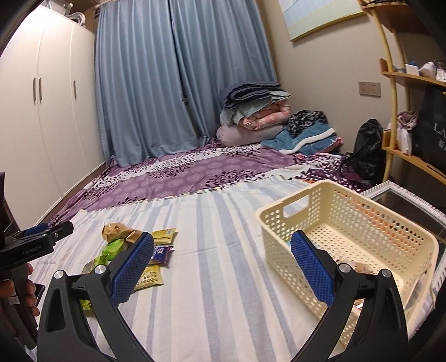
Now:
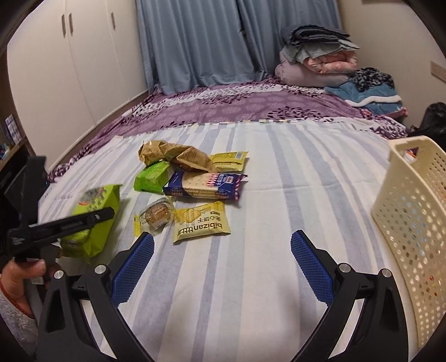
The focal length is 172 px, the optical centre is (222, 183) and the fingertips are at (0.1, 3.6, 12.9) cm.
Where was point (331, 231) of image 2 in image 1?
[228, 276]
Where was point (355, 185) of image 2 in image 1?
[255, 239]
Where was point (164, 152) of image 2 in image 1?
[119, 233]
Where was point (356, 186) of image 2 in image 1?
[256, 240]
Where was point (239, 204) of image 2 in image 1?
[168, 265]
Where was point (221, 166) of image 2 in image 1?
[157, 241]
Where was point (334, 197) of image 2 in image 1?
[234, 252]
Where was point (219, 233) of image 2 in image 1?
[156, 284]
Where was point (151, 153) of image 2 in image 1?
[110, 233]
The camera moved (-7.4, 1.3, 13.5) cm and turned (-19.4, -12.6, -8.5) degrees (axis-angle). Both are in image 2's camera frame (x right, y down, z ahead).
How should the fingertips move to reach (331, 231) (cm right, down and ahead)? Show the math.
Same point in image 1: (228, 276)
Lens distortion: too large to triangulate
Depth by eye ≈ 17.2 cm
Right of the camera ≈ 13.3 cm
Down from the camera ≈ 5.8 cm
From the fingertips = (right, down, depth) - fingertips = (13.3, 5.8, 17.2) - (0.1, 3.6, 12.9) = (13.2, 2.2, 4.3) cm
Is that point where the fingertips would close? no
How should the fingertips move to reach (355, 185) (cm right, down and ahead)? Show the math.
Same point in image 1: (255, 239)
Lens distortion: too large to triangulate
Depth by eye ≈ 21.3 cm
Right of the camera ≈ 21.1 cm
Down from the camera ≈ 0.3 cm
From the fingertips = (right, down, depth) - fingertips = (21.1, 0.3, 21.3) - (0.1, 3.6, 12.9) = (21.0, -3.3, 8.4) cm
Is that point where the fingertips would close? no
